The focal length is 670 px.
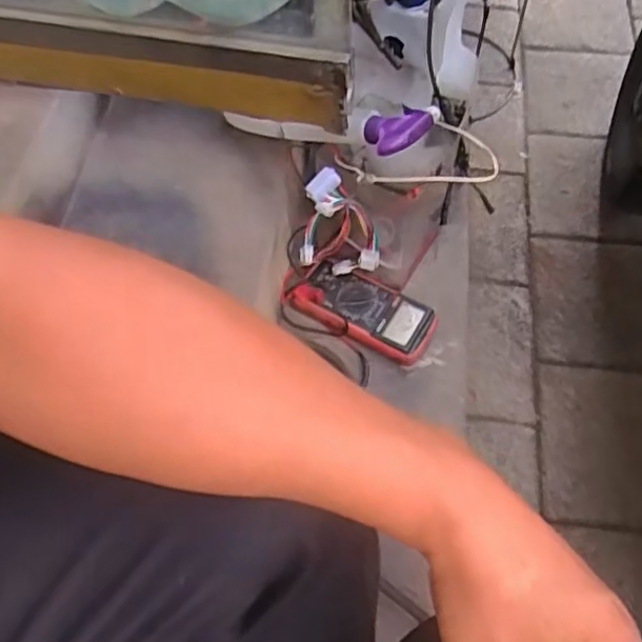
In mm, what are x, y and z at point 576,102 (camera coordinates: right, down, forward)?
(519, -444, 1322)

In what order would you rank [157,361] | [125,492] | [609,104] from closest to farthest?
1. [157,361]
2. [125,492]
3. [609,104]

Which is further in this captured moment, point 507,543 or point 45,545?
point 45,545

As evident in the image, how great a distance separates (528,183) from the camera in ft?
3.999

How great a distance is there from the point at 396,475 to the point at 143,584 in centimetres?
13.5

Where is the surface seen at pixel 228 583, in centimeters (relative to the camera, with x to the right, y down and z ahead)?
(-4.4, 12.6, 33.1)

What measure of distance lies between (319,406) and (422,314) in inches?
23.74

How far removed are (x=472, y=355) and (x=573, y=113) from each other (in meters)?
0.601

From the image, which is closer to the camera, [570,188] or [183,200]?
[183,200]

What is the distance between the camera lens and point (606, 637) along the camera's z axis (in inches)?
11.25

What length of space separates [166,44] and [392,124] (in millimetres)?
244

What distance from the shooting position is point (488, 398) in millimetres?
1046

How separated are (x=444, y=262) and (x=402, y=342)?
158 millimetres

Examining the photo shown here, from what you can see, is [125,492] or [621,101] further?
[621,101]

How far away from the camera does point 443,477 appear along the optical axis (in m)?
0.288

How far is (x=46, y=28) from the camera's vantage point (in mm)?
639

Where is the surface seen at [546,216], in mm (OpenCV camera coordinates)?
(408, -189, 1186)

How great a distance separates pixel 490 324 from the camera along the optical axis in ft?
3.513

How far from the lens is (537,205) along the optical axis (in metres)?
1.199

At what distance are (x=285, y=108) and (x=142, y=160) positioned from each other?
0.958 ft

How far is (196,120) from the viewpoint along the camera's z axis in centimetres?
86.2

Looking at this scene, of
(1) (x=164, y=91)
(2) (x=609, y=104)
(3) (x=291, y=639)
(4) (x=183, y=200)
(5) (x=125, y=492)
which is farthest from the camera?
(2) (x=609, y=104)

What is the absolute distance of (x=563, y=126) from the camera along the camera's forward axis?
1.293 m
